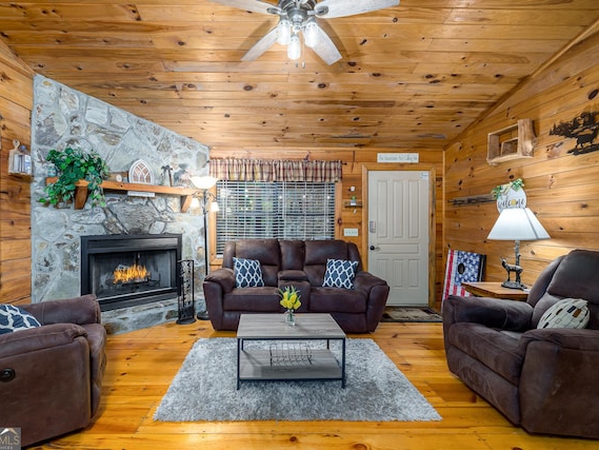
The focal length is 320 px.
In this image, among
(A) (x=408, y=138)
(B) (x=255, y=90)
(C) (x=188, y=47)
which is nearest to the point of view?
(C) (x=188, y=47)

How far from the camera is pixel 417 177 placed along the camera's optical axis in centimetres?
492

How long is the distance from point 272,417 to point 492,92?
12.4 ft

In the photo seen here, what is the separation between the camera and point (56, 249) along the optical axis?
10.4 ft

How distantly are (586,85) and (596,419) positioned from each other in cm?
249

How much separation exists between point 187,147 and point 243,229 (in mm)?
1409

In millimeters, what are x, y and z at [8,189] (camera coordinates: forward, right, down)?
(2746, -2535, -312)

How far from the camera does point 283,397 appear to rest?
2281 mm

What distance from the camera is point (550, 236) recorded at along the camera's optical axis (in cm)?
302

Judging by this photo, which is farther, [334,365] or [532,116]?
[532,116]

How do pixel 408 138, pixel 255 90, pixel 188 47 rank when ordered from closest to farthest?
pixel 188 47
pixel 255 90
pixel 408 138

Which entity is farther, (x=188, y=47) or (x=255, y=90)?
(x=255, y=90)

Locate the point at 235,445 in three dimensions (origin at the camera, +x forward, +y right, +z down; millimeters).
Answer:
(1813, -364, 1241)

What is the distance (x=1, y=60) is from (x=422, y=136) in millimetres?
4608

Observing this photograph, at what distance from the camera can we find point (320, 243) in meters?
4.44

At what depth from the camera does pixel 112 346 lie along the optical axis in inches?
125

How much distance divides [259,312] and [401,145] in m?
3.13

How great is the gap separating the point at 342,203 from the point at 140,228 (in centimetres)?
278

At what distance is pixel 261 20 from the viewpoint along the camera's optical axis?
2580mm

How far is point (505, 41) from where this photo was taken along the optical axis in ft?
9.29

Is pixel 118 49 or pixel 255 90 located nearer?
pixel 118 49

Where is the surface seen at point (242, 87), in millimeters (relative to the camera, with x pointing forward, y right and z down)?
(3398, -604, -1445)

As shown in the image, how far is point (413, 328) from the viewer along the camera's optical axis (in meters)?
3.87
